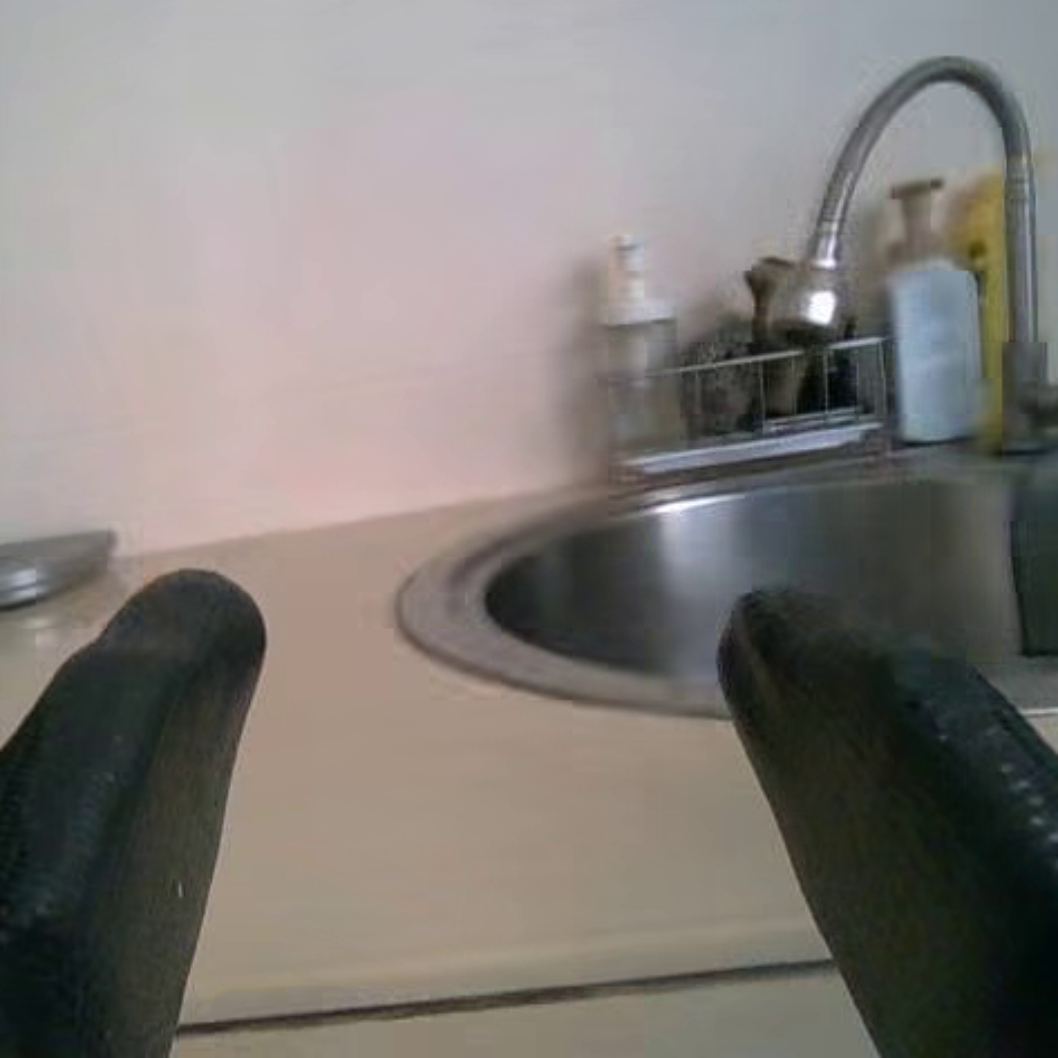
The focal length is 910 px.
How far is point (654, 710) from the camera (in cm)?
32.4
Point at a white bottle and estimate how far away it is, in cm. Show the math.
Pixel: (933, 307)
Edge pixels: (925, 182), (942, 439)
Span in pixels = sqrt((942 - 925)^2 + (439 - 182)^2) = 258 px
Physical span ≈ 18.8 cm
Distance from the camera = focal length * physical span / span in pixels = 910 * 18.8 / 258 = 66.3 cm
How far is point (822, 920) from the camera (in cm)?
8.5
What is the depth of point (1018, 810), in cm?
6.1
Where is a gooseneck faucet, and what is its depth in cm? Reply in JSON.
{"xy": [804, 309], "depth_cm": 48.8}
